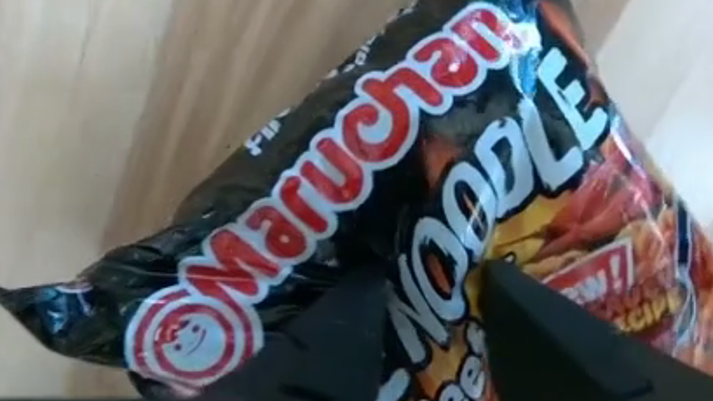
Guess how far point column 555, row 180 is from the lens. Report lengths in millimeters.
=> 96 millimeters, roughly.
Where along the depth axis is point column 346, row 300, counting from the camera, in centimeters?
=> Depth: 8.6 centimeters.
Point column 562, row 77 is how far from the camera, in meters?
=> Approximately 0.095 meters.
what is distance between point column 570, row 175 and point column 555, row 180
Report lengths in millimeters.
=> Roughly 3 millimeters.
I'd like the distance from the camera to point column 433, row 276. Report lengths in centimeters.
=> The depth is 9.3 centimeters.
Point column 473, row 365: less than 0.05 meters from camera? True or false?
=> False
